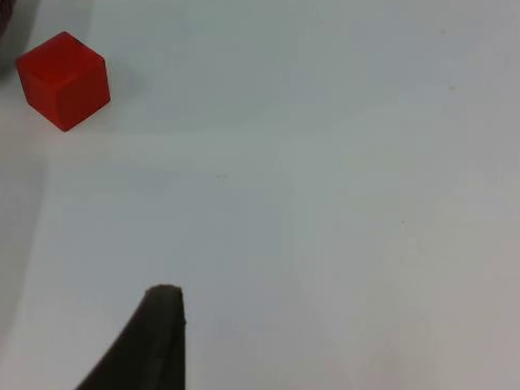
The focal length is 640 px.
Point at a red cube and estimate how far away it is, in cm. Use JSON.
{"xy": [64, 80], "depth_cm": 48.7}
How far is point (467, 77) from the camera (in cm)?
55.8
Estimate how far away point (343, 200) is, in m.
0.473
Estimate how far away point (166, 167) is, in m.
0.493
